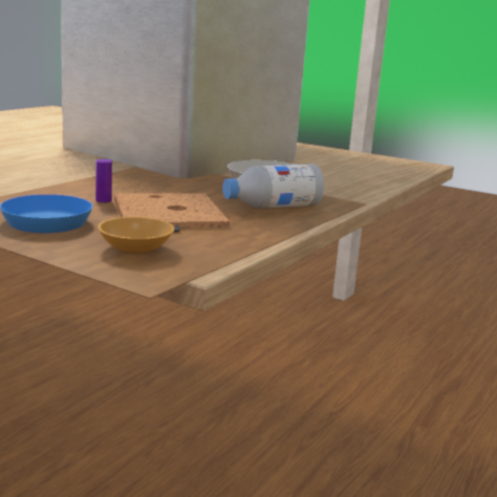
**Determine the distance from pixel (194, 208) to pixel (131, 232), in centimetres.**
15.8

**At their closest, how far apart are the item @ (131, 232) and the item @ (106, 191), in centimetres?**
17.1

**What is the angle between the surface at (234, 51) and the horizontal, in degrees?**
90

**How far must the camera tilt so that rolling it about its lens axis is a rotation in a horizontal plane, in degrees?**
72

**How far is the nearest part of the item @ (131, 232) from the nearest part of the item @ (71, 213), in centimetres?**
5.1

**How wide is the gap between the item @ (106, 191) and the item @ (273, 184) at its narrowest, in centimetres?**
16.8

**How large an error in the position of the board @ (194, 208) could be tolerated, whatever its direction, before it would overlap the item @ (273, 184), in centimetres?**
1.9

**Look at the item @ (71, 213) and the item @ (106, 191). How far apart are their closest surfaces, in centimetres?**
6.7

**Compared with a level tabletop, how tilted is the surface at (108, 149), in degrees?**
90

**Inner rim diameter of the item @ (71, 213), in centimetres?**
12.1

